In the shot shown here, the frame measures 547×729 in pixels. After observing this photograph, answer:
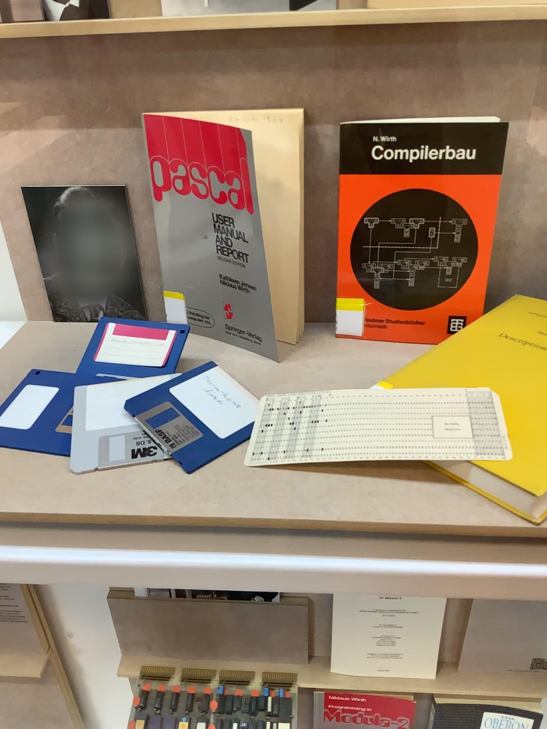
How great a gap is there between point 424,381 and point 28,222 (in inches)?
16.8

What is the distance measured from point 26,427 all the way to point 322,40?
0.41m

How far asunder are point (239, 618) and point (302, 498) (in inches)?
25.5

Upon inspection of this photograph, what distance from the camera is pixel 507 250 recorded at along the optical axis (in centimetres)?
62

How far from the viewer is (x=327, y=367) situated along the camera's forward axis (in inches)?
22.6

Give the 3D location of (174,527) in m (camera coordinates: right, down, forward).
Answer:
(-0.07, 0.12, 0.43)

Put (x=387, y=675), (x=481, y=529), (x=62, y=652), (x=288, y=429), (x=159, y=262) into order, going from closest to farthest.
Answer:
(x=481, y=529), (x=288, y=429), (x=159, y=262), (x=387, y=675), (x=62, y=652)

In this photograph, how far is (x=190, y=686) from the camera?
3.24ft

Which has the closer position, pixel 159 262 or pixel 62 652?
pixel 159 262

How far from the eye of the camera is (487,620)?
3.11 feet

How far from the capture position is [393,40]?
522 mm

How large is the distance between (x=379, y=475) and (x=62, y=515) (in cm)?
23

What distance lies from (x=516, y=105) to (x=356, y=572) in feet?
1.37

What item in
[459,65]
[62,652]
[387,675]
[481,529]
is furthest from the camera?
[62,652]

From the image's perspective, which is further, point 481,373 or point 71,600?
point 71,600

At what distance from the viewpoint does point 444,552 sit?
1.39ft

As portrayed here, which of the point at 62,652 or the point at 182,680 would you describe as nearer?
the point at 182,680

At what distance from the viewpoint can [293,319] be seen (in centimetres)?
62

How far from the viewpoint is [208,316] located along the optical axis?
619 mm

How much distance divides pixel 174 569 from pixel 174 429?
0.10 m

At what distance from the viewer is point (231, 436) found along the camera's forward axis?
1.56 feet

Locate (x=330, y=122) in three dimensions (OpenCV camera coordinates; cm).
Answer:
(5, -21, 55)

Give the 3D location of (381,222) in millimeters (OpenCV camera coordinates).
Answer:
(105, -129, 583)
